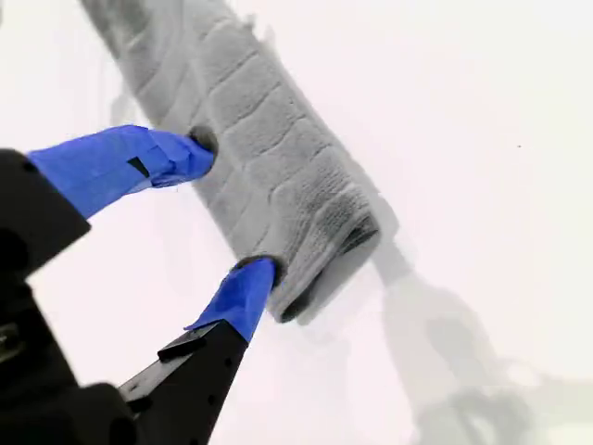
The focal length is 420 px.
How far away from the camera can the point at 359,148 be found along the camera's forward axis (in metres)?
0.209

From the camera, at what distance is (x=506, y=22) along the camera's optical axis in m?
0.160

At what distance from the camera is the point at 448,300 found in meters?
0.185

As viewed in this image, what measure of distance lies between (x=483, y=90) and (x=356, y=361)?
143mm

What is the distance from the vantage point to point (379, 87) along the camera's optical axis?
19.9 cm

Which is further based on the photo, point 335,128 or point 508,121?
point 335,128

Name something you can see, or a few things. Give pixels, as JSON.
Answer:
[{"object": "towel", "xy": [270, 149]}]

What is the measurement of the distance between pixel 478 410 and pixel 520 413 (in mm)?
17

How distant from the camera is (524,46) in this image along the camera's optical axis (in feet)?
0.514

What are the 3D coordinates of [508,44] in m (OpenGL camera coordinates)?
(0.079, 0.067, -0.160)

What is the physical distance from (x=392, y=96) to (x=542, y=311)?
0.110 m

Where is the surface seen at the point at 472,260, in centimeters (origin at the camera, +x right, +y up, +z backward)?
(7.3, -1.7, -17.8)

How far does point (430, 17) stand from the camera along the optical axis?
180 mm

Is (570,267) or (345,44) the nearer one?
(570,267)

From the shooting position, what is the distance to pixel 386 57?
195 mm

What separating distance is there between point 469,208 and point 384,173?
1.71 inches

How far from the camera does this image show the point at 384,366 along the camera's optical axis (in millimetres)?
209
